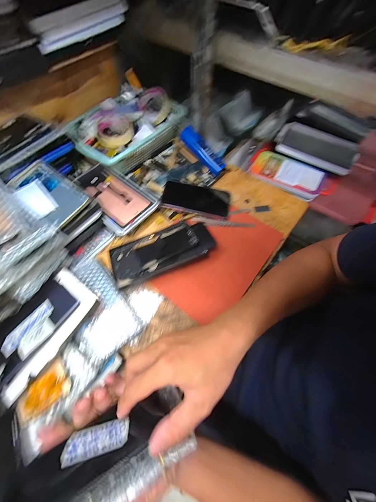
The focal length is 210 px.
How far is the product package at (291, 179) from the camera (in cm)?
52.9
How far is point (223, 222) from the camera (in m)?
0.438
